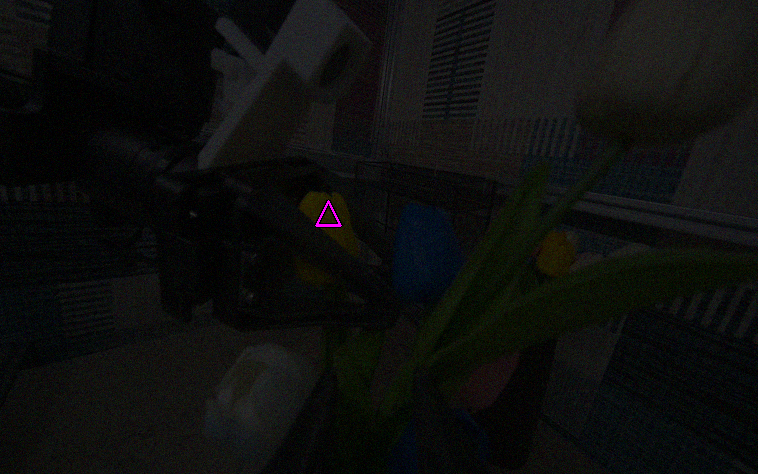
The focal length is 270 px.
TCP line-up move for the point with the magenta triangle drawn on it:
0.8 inches to the left and 1.5 inches up.
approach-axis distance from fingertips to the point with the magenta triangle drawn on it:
2.2 inches.
